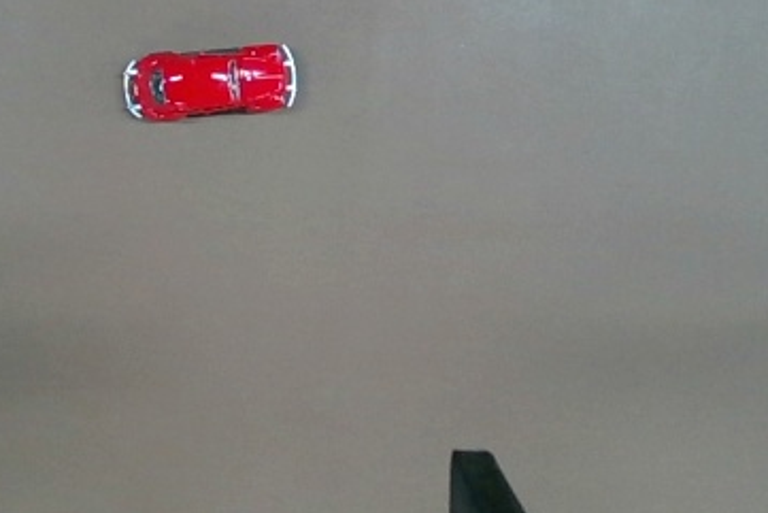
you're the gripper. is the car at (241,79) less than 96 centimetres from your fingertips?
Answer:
yep
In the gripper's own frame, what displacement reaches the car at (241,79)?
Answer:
left by 0.6 centimetres / up by 8.0 centimetres / forward by 40.0 centimetres
